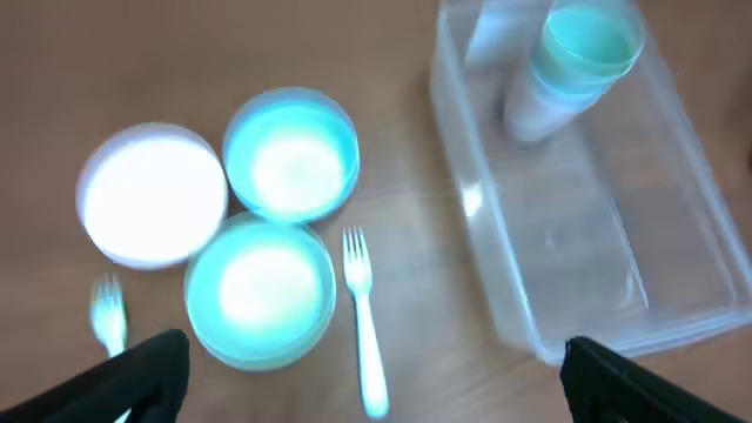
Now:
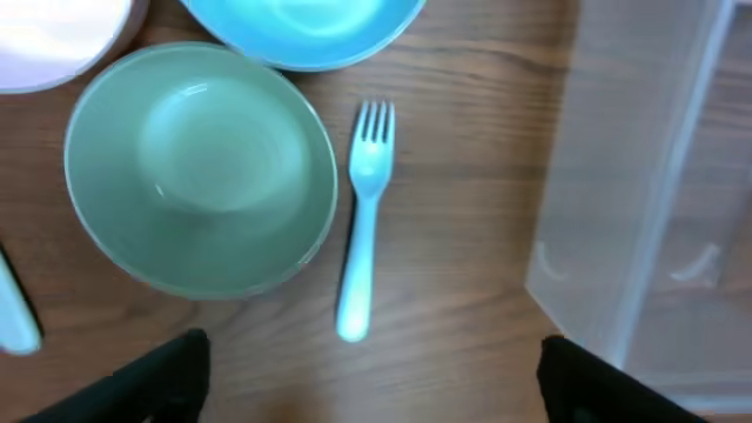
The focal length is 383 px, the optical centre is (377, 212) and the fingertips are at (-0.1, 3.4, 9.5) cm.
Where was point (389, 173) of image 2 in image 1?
[370, 276]
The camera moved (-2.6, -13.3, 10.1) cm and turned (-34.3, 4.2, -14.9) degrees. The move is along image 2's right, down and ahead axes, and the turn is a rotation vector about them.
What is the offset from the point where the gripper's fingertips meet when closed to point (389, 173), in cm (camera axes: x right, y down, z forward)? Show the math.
Match in image 1: (370, 276)
Lens distortion: small
With the camera's turn undone = (370, 276) rotated by (34.3, -4.2, 14.9) degrees = (354, 29)
Disparity in y = 29 - 173 = -144 px
Pixels from centre = 29 - 212 = -183 px
Depth = (focal length * move down - pixels from centre * move ahead) / disparity = (383 * (-13.3) - (-183) * 10.1) / (-144) = (-5093.9 - (-1848.3)) / (-144) = -3245.6 / (-144) = 22.5 cm
Right of the camera = (x - centre x) * depth / focal length = (389 - 377) * 22.5 / 383 = 0.7 cm
Down from the camera = (y - centre y) * depth / focal length = (173 - 212) * 22.5 / 383 = -2.3 cm
Offset = (right, down, depth) - fingertips = (0.7, -2.3, 22.5) - (-0.1, 3.4, 9.5) = (0.8, -5.7, 13.0) cm
Would the fingertips close on that exact spot? no
